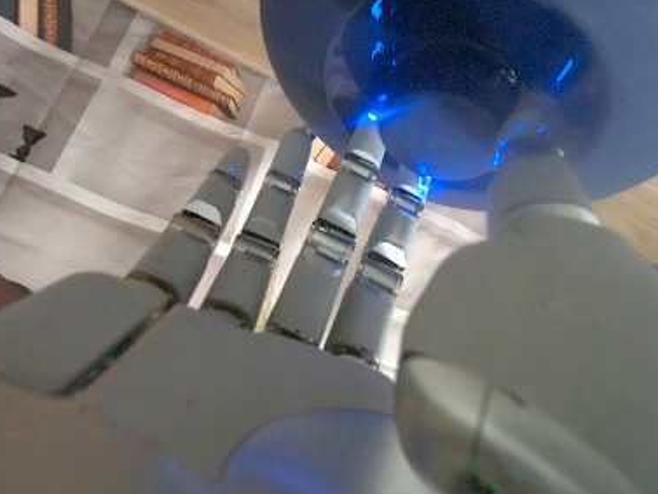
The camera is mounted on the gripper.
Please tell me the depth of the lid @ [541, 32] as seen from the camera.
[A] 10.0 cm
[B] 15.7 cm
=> A
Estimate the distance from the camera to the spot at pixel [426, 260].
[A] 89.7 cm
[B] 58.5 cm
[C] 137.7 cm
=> B
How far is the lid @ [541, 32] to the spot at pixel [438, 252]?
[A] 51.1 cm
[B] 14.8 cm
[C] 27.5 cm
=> A
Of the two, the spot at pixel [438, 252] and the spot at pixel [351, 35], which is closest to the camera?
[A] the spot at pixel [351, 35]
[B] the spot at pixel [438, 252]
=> A
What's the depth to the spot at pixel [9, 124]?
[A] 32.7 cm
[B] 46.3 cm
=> B
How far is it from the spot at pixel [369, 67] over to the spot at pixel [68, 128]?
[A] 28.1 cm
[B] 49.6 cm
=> B
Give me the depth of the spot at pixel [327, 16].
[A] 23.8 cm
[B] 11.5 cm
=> B
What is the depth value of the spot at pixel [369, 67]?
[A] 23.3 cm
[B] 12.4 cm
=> B
